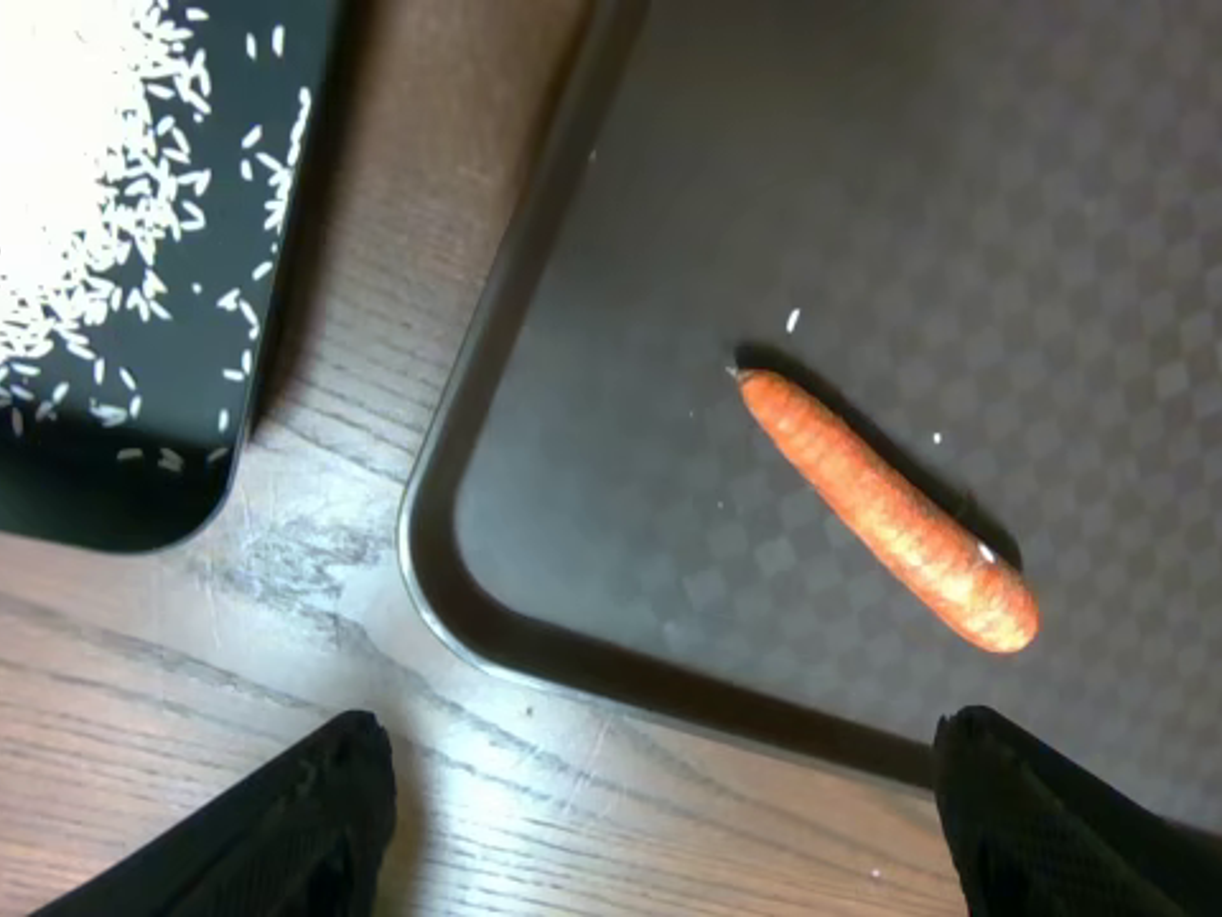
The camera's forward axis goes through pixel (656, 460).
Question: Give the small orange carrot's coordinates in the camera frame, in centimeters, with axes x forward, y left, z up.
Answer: 25.4, -8.5, -3.0

